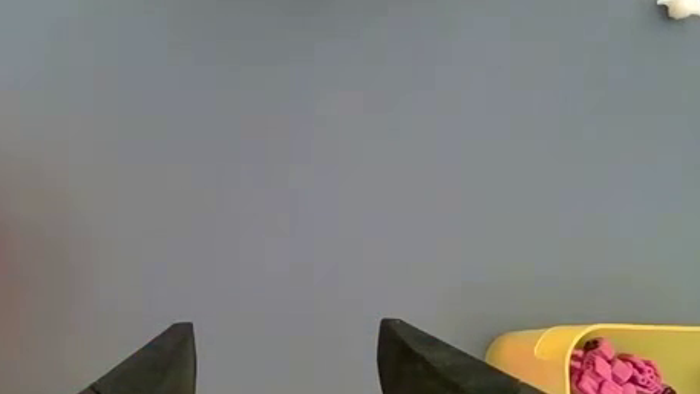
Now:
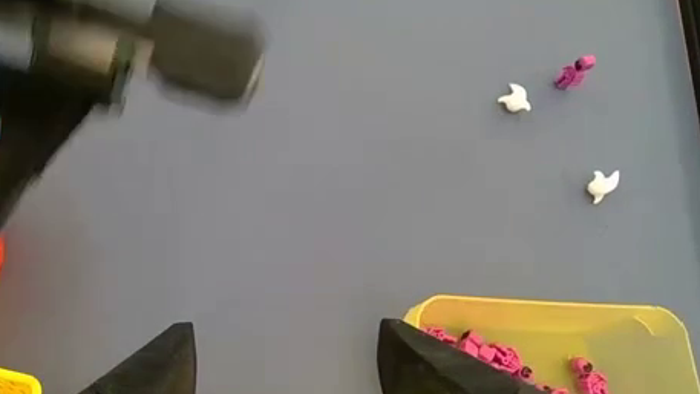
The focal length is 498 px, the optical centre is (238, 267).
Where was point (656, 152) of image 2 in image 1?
out of view
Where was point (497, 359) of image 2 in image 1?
[633, 378]
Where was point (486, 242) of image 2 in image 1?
[624, 216]
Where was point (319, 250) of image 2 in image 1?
[405, 233]
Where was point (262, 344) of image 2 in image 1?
[329, 365]
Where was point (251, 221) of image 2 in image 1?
[314, 193]
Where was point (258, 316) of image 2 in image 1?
[323, 328]
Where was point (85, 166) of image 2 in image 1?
[76, 114]
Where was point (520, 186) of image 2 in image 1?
[676, 133]
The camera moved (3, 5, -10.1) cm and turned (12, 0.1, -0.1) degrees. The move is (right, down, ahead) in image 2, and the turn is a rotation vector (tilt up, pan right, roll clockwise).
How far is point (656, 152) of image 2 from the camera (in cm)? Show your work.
Same point in image 1: out of view, so can't triangulate
Depth by eye ≈ 43.9 cm
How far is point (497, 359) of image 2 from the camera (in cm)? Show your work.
Same point in image 1: (633, 378)
Lens distortion: small
With the camera's turn undone = (633, 378) rotated by (-12, -0.1, 0.1) degrees = (660, 495)
Disparity in x = 660 - 497 = 163 px
Pixels from centre = 660 - 238 = 422 px
Depth = (focal length * move right - pixels from centre * move ahead) / disparity = (498 * 3 - 422 * (-10.1)) / 163 = (1494 - (-4262.2)) / 163 = 5756.2 / 163 = 35.3 cm
